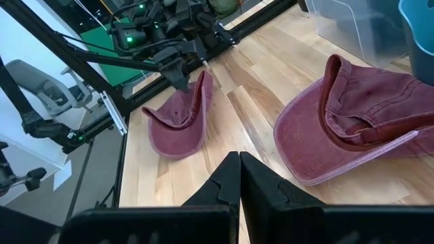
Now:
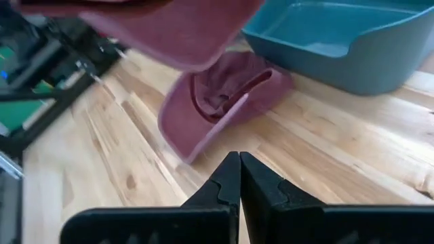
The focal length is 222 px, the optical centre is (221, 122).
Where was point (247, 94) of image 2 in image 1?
[417, 132]
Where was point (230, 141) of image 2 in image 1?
[363, 178]
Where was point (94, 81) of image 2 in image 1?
[202, 65]
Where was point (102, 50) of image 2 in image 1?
[217, 37]
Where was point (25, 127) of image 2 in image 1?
[134, 92]
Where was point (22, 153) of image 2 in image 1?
[130, 114]
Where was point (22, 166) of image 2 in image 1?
[127, 125]
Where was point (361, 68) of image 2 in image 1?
out of view
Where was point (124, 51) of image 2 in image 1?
[237, 41]
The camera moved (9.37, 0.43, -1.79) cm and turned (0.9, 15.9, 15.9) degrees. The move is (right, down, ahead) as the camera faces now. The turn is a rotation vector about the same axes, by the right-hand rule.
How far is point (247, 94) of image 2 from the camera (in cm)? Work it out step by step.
Same point in image 1: (417, 132)
Lens distortion: small
Corrected for the turn = (417, 132) rotated by (-0.9, -15.9, -15.9) degrees = (324, 96)
Shift in x = 324 - 247 = 77 px
Pixels from centre = 324 - 221 = 103 px
Depth = (focal length * move right - pixels from centre * move ahead) / shift = (222 * 9.37 - 103 * (-1.79)) / 77 = (2080.14 - (-184.37)) / 77 = 2264.51 / 77 = 29.4 cm
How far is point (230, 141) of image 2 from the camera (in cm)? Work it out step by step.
Same point in image 1: (363, 178)
Lens distortion: small
Corrected for the turn = (363, 178) rotated by (-0.9, -15.9, -15.9) degrees = (297, 146)
Shift in x = 297 - 230 = 67 px
Pixels from centre = 297 - 221 = 76 px
Depth = (focal length * move right - pixels from centre * move ahead) / shift = (222 * 9.37 - 76 * (-1.79)) / 67 = (2080.14 - (-136.04)) / 67 = 2216.18 / 67 = 33.1 cm
